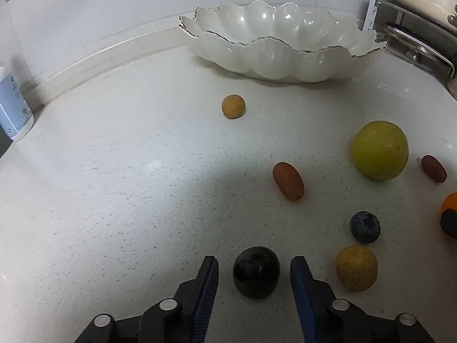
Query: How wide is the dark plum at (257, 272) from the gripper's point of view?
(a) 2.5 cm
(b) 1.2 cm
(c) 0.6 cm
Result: a
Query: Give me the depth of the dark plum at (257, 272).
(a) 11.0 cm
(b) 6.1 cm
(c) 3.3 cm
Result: a
